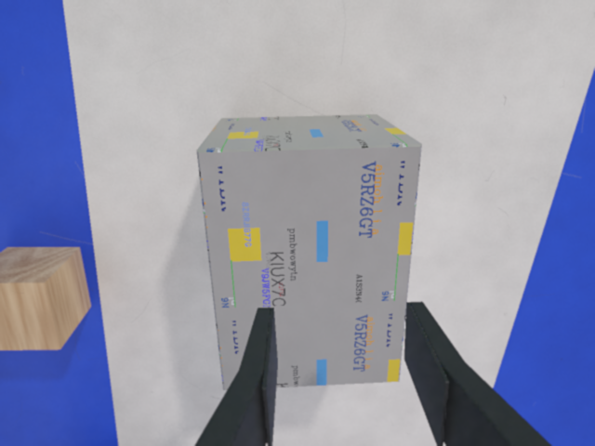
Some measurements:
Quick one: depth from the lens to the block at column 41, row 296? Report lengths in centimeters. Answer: 21.3 centimeters.
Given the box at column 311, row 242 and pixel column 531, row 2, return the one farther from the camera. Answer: The more distant is pixel column 531, row 2.
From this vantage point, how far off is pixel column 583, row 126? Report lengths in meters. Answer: 0.235 meters from the camera.
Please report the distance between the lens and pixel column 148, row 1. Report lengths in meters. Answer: 0.201 meters from the camera.
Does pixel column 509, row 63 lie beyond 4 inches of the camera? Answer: yes
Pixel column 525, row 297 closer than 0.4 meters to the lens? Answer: yes
